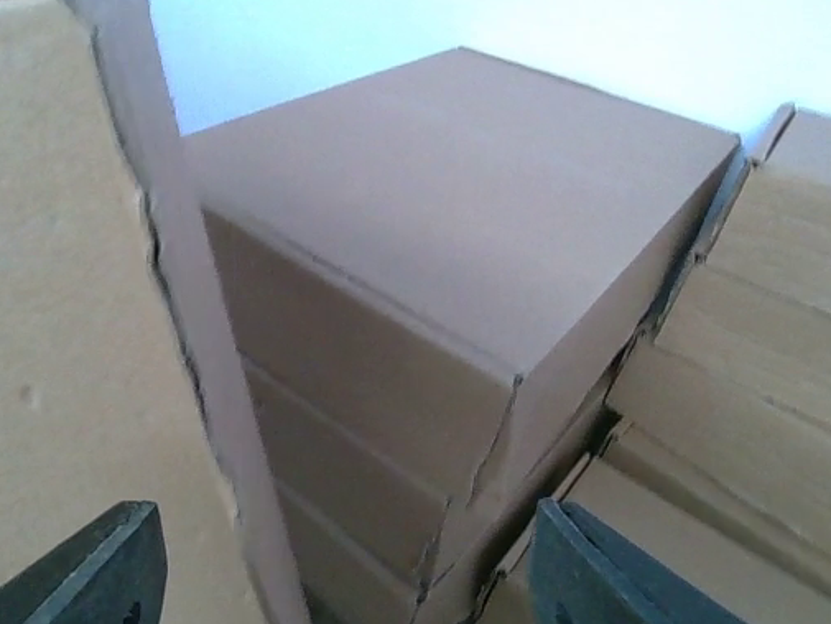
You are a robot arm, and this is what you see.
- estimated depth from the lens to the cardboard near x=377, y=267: 217 millimetres.
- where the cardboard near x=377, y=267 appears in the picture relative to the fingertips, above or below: Above.
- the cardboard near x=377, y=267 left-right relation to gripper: Right.
